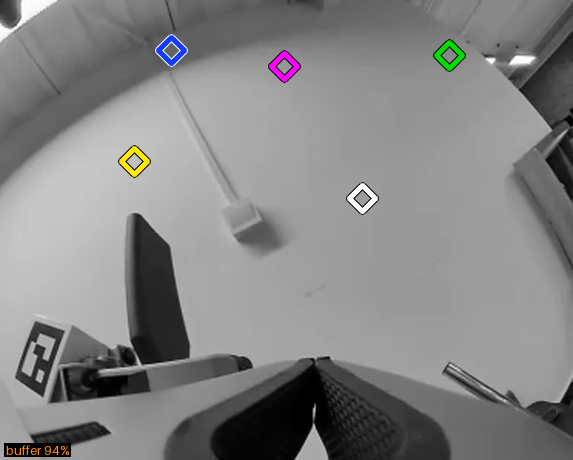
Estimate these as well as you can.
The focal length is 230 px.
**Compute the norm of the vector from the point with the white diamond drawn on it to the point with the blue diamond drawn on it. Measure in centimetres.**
That's roughly 120 cm.

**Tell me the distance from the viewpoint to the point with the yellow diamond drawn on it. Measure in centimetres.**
It's about 75 cm away.

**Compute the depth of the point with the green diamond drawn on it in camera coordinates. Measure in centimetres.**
101 cm, roughly.

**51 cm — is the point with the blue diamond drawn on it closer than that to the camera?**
No

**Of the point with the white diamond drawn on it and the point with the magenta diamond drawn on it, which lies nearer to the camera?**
Looks like the point with the white diamond drawn on it.

